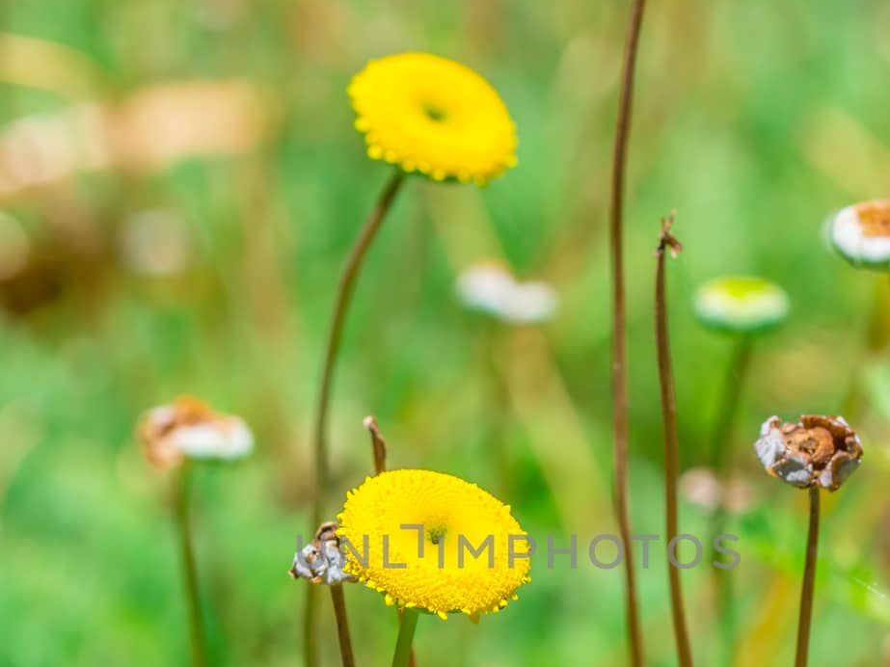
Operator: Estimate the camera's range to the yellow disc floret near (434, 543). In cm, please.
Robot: 14.6 centimetres or so.
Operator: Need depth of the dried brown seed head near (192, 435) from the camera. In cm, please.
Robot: Around 19.7 centimetres.
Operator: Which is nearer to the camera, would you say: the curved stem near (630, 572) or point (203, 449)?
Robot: Looks like the curved stem near (630, 572).
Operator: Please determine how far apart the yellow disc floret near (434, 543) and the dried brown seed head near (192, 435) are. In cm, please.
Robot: Roughly 5.7 centimetres.
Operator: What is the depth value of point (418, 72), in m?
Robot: 0.172 metres, roughly.
